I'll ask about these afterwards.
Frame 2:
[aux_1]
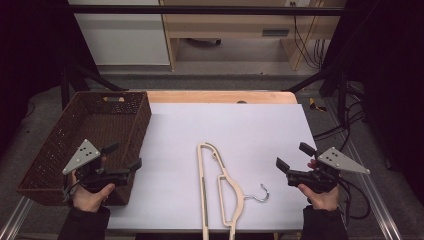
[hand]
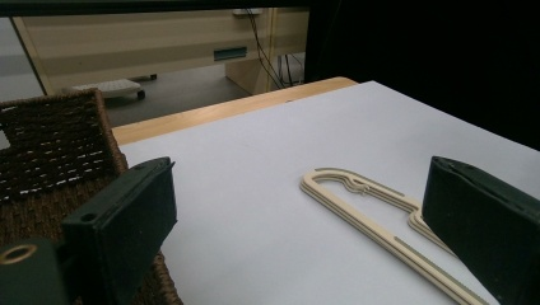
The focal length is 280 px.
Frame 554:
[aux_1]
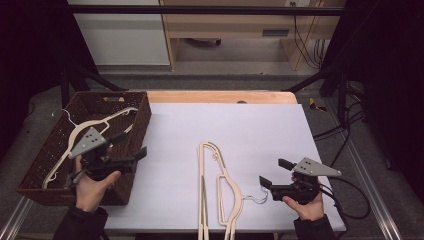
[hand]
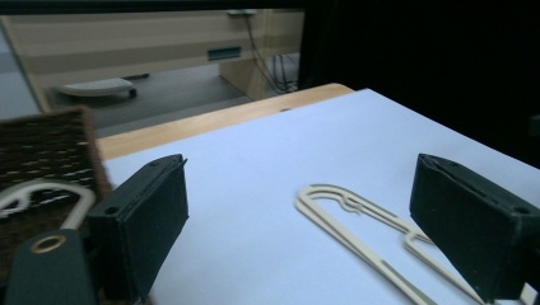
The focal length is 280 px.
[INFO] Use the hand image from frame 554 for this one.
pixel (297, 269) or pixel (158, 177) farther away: Pixel (297, 269)
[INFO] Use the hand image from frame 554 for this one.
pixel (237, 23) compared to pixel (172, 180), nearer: Pixel (172, 180)
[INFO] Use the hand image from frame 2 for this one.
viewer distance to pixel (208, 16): 1.42 metres
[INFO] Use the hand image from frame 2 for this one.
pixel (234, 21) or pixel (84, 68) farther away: Pixel (234, 21)
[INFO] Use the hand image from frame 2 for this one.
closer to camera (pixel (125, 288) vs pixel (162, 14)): Pixel (125, 288)
